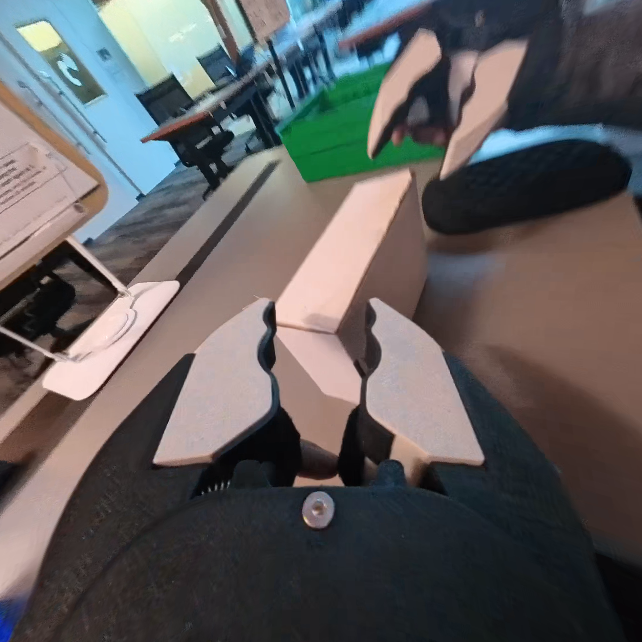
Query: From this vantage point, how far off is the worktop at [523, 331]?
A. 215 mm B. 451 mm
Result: A
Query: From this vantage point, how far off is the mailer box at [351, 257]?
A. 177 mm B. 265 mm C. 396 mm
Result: A
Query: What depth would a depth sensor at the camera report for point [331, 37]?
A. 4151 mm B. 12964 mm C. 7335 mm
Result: A
